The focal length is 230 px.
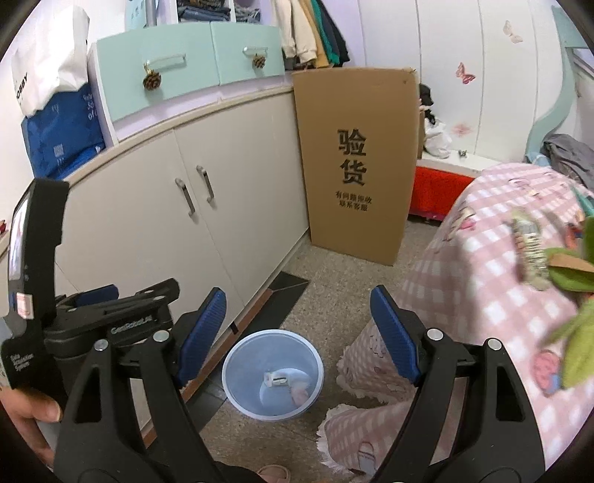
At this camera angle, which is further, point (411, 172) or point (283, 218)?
point (283, 218)

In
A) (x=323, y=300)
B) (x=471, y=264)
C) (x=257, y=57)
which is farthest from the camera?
(x=323, y=300)

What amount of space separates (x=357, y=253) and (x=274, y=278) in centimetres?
40.3

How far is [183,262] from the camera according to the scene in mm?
545

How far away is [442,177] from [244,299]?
1.070m

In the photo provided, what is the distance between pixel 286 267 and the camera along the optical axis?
107.4cm

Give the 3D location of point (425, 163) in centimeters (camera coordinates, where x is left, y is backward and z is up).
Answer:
(-63.9, -99.7, 32.8)

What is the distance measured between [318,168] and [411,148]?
373 mm

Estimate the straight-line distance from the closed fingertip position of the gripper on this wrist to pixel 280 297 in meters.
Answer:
0.857

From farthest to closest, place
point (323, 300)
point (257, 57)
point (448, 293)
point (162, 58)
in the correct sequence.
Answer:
point (323, 300) → point (257, 57) → point (162, 58) → point (448, 293)

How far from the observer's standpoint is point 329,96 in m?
0.686

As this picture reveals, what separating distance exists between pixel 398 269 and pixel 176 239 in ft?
2.972

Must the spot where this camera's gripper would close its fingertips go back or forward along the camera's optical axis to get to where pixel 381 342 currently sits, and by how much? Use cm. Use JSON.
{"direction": "forward", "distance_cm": 14.7}

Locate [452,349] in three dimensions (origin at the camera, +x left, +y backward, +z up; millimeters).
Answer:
(-56, -60, -43)

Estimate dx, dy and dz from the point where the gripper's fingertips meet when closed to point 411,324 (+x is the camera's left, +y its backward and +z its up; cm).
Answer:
(-4.5, 5.1, -0.2)

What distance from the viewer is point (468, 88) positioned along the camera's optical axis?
2.781 ft

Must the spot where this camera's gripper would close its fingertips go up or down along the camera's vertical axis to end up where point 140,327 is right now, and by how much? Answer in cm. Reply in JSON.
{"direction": "down", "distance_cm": 2.0}

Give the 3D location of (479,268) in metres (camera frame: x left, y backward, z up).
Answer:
(-0.104, -0.101, -0.023)

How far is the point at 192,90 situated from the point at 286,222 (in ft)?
2.069

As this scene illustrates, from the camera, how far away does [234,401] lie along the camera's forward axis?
1.302 ft

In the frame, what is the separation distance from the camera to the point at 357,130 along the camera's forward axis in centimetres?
72.0

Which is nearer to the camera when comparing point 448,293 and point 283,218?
point 448,293

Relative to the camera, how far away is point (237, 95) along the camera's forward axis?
675mm

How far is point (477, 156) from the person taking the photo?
1024 millimetres

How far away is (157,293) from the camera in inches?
5.39

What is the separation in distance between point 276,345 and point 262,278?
1.175 ft
